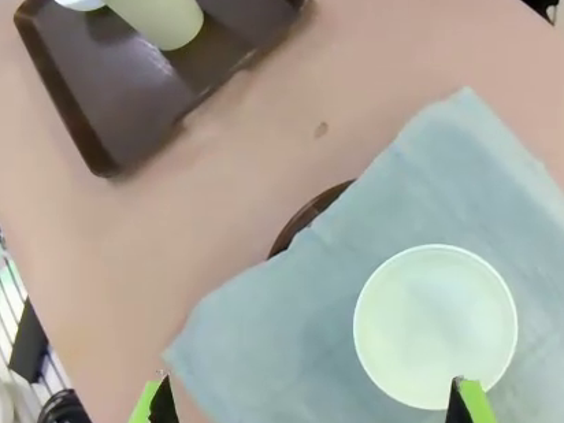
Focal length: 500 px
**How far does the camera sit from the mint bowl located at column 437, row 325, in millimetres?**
327 millimetres.

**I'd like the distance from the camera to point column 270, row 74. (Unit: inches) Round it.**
19 inches.

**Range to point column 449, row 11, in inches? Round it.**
17 inches.

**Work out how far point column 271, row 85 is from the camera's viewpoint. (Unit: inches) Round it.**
19 inches.

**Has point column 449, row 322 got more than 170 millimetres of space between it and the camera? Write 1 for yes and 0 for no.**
1

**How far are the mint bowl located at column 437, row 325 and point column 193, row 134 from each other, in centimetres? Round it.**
30 centimetres.

